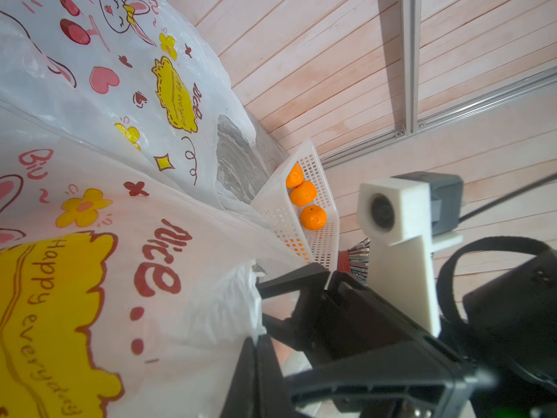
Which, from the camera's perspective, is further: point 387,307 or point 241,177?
point 241,177

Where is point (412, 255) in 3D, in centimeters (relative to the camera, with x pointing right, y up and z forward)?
(6.6, -2.2, 12.2)

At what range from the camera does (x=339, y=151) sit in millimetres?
894

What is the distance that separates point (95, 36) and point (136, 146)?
0.113m

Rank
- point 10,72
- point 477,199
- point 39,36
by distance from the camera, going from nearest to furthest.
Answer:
point 10,72 → point 39,36 → point 477,199

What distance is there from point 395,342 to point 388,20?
0.599 m

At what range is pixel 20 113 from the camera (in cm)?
16.1

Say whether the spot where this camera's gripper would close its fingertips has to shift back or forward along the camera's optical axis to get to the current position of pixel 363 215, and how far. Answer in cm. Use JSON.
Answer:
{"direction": "forward", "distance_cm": 4.9}

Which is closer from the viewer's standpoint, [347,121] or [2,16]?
[2,16]

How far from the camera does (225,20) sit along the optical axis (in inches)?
17.30

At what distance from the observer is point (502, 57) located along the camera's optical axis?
63.9cm

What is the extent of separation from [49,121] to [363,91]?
2.232 ft

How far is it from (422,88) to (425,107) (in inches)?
3.26

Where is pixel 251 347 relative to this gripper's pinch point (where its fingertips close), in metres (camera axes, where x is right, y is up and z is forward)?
(-0.002, 0.005, -0.010)

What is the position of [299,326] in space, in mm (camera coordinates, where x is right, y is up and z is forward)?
(14, -77, 163)

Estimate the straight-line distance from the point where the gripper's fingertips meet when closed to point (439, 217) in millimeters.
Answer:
102

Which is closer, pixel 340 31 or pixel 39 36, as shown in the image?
pixel 39 36

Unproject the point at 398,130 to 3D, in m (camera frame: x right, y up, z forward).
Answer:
(0.396, 0.244, 0.820)

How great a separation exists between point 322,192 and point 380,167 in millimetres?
275

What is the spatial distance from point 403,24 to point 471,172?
1.551 feet

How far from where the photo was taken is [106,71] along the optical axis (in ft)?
0.769

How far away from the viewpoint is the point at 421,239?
0.116m

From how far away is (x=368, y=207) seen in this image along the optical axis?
0.458 feet

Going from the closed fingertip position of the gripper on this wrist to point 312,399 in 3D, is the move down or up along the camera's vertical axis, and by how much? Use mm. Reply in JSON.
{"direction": "down", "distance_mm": 21}

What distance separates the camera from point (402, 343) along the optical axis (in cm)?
11.6

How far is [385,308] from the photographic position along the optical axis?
0.139 meters

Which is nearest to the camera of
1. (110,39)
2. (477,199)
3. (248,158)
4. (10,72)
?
(10,72)
